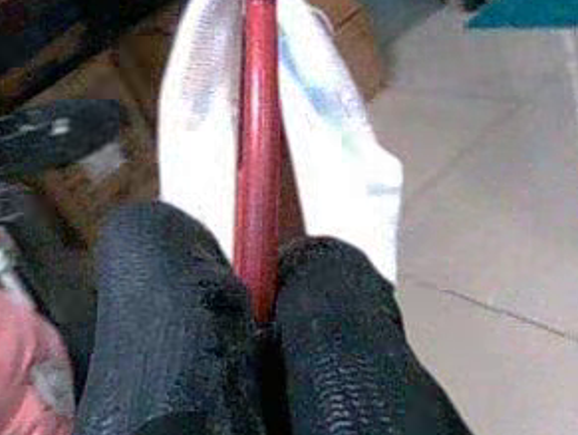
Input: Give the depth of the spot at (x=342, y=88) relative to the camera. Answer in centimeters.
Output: 19 centimeters or so.
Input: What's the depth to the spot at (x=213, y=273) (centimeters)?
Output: 8 centimeters.
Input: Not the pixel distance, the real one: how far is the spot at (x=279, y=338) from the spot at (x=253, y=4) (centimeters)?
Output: About 5 centimeters apart.
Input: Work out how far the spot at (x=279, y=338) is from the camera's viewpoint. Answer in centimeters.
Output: Close to 8 centimeters.
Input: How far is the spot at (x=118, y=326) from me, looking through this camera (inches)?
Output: Its depth is about 3 inches.
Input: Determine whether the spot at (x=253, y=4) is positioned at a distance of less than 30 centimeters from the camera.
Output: yes
